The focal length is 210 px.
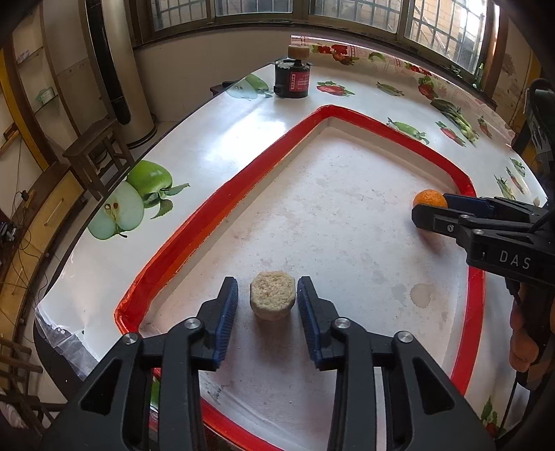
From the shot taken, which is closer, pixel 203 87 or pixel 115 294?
pixel 115 294

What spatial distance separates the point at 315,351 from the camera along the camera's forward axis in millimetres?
68

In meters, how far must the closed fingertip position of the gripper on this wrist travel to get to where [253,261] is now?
0.019

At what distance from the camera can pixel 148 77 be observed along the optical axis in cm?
130.1

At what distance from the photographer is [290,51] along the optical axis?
0.794 ft

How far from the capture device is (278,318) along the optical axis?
10.8 centimetres

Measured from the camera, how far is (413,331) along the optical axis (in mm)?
107

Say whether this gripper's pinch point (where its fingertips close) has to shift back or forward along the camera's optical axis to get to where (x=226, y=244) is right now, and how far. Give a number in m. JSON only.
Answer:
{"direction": "forward", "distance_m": 0.020}

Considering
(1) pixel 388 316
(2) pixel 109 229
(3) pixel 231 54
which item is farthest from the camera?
(3) pixel 231 54

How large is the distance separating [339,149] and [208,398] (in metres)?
0.249

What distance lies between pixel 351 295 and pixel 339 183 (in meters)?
0.102

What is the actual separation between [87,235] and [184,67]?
171.7cm

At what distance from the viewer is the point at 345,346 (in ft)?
0.215

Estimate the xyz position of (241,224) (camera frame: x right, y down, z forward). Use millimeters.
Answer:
(-19, -2, 160)

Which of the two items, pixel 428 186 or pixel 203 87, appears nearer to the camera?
pixel 428 186

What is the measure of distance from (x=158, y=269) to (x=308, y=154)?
0.570 ft

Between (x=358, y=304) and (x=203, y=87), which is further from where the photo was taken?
(x=203, y=87)

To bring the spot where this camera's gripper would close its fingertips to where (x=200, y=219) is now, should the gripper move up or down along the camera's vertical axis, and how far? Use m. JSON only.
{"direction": "up", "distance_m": 0.040}

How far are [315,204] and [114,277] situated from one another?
17.0 cm

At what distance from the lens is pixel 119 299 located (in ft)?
0.398

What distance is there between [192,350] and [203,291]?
0.066 m

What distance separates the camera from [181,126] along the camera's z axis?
0.699 feet

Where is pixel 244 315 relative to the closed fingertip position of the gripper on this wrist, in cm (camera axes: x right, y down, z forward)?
(-1.3, 1.8, -0.9)

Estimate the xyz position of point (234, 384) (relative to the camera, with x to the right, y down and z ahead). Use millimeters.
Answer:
(-18, 89, 96)

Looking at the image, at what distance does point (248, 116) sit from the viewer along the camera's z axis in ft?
0.847

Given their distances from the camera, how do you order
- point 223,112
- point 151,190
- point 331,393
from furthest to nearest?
point 223,112 > point 151,190 > point 331,393

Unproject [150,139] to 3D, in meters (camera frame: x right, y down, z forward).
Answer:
(-1.031, -0.775, 1.574)
